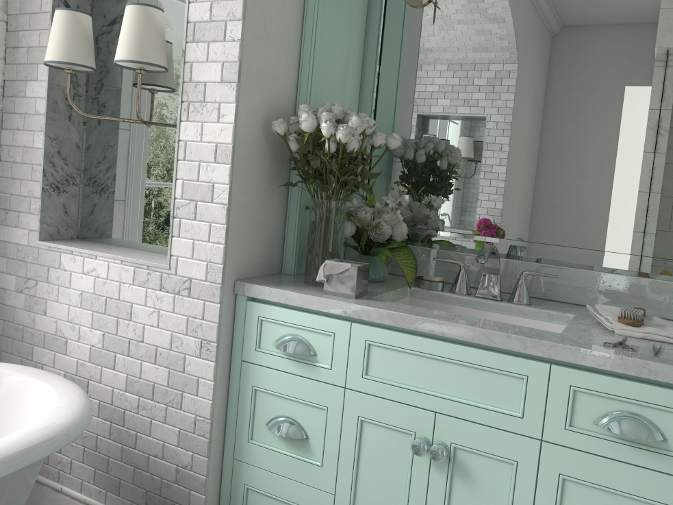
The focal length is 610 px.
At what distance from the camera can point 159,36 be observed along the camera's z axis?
6.76ft

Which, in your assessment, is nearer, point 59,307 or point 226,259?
point 226,259

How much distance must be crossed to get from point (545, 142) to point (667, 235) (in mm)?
537

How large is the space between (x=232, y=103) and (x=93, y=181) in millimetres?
914

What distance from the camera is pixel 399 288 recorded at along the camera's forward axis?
225 centimetres

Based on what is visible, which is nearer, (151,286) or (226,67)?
(226,67)

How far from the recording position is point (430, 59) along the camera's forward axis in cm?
247

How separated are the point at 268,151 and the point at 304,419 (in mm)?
933

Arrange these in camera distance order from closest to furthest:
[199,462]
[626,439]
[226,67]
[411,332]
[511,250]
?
[626,439], [411,332], [226,67], [199,462], [511,250]

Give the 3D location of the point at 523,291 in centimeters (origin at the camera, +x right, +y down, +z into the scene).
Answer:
(66, 14, 216)

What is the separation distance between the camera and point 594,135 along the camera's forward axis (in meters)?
2.20

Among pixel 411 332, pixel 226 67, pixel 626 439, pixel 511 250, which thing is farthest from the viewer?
pixel 511 250

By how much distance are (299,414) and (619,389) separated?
0.98 metres

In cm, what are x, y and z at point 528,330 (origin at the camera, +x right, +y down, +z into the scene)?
(55, 22, 174)

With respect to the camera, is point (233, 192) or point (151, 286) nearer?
point (233, 192)

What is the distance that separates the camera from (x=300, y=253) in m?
2.35

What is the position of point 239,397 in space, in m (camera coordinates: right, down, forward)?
(-0.34, 0.50, 2.13)

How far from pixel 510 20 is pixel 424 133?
54 centimetres

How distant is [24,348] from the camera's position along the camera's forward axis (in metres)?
2.53

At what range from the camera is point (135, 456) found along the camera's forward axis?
7.44 feet

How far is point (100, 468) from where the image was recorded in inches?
92.9

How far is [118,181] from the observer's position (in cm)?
249

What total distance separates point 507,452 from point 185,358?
110cm
